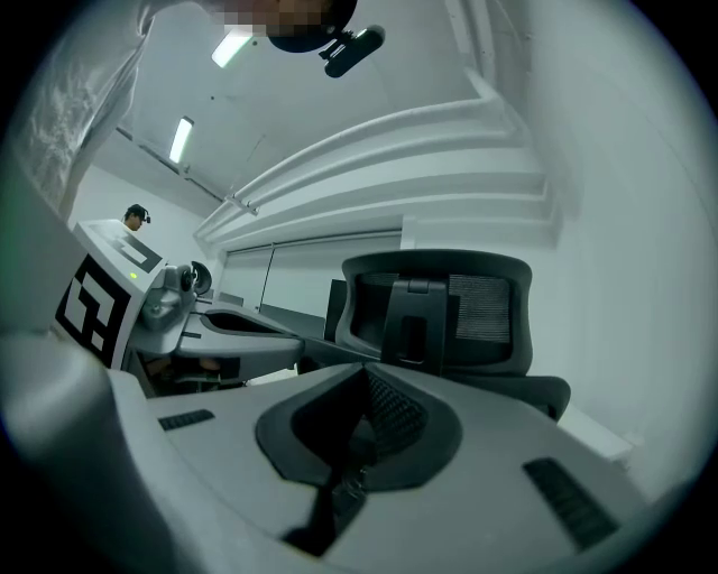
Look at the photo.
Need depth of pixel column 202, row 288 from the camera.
Close to 0.719m.
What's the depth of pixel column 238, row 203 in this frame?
Maybe 1.180m.
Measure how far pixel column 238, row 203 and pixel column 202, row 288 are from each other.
Roughly 0.872m in a straight line.
